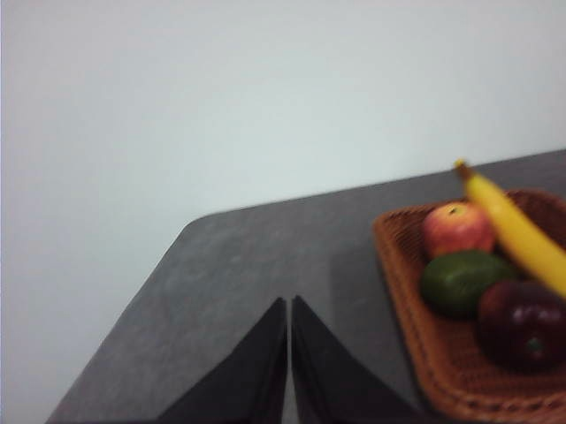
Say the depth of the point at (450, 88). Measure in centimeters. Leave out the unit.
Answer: 69.2
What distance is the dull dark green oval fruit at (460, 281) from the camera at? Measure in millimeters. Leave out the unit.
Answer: 340
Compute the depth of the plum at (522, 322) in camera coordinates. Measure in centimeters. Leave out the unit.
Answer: 27.7
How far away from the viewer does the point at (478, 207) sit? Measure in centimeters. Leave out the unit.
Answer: 40.9
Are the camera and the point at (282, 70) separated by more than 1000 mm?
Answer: no
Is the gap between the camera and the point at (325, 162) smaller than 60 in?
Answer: yes
